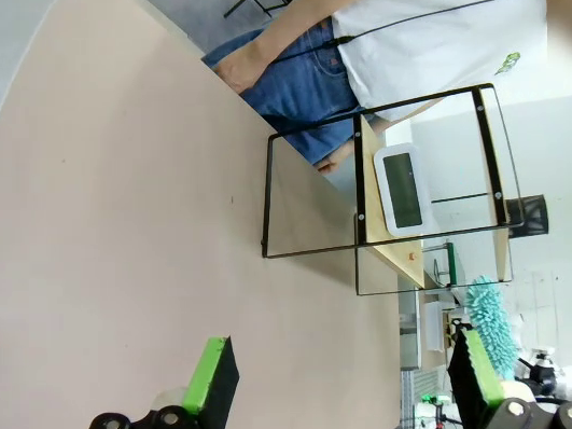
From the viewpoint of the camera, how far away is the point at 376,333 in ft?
3.196

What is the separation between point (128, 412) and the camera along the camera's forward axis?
1.031 ft

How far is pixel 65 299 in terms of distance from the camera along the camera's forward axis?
0.288m

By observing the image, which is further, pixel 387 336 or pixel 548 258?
pixel 548 258

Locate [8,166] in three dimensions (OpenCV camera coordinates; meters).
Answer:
(-0.224, -0.041, 0.257)

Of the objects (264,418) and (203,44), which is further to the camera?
(203,44)

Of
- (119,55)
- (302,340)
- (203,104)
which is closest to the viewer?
(119,55)

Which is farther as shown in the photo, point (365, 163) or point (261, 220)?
point (261, 220)

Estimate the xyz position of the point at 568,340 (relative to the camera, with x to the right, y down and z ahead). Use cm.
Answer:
(262.4, 114.6, 281.9)

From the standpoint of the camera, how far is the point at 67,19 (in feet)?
1.029

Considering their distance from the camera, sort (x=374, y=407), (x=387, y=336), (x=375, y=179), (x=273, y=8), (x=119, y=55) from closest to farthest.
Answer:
(x=119, y=55), (x=375, y=179), (x=374, y=407), (x=387, y=336), (x=273, y=8)

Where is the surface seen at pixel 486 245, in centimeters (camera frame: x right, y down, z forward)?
(191.1, 27.9, 338.1)

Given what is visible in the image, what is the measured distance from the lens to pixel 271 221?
60.7 centimetres

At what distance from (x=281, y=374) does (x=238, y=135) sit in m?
0.362

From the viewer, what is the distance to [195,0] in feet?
5.219

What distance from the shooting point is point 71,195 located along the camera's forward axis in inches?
12.23

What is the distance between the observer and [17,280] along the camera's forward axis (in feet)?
0.824

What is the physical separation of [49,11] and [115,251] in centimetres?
24.9

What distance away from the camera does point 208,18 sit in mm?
1668

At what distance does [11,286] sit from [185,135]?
0.276 meters

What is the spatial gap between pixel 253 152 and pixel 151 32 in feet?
0.788

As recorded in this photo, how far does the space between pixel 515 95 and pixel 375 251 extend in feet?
7.197

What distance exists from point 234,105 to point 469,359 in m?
0.517
